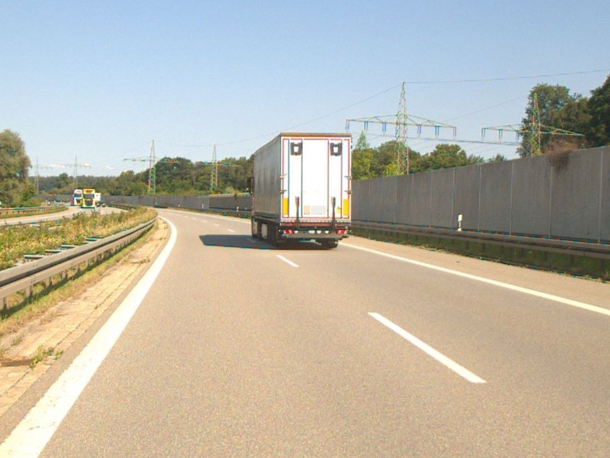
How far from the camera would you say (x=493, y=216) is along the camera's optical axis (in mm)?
39570

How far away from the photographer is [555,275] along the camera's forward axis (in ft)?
81.9

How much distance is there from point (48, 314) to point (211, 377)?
5.57 metres

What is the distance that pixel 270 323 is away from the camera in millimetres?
13982

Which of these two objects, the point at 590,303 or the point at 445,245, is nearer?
the point at 590,303

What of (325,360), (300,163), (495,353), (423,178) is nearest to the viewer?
(325,360)

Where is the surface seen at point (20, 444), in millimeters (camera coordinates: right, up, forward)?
(-1865, -1346, 6697)

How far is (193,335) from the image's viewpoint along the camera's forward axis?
12443 mm

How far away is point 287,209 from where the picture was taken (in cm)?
3583

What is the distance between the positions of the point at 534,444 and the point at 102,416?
10.1 feet

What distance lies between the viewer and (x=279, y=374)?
31.6 feet

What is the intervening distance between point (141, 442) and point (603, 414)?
3.63 metres

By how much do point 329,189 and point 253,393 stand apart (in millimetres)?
27362

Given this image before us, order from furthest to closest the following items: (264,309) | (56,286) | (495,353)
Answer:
1. (56,286)
2. (264,309)
3. (495,353)

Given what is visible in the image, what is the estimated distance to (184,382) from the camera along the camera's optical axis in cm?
911

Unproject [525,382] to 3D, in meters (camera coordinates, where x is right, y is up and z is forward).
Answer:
(1.99, -1.32, 9.54)

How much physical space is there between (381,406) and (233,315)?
22.7 ft

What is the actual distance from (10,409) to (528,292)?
13.6 m

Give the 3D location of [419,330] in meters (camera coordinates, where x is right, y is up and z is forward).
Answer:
(1.45, -1.24, 13.39)

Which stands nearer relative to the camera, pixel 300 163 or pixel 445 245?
pixel 300 163

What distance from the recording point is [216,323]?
13.9 meters

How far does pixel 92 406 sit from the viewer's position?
798cm
